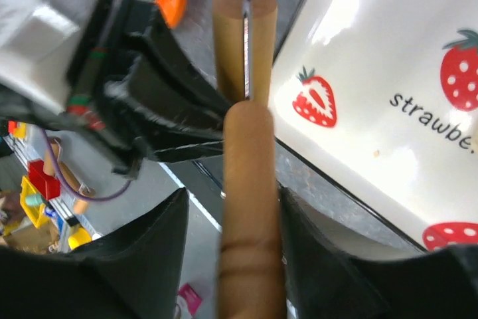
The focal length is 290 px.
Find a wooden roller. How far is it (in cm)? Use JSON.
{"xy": [253, 299], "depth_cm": 10.4}
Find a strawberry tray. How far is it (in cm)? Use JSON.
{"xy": [396, 70], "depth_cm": 26.0}
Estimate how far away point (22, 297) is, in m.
0.036
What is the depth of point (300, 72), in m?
0.309
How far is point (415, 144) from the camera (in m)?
0.268
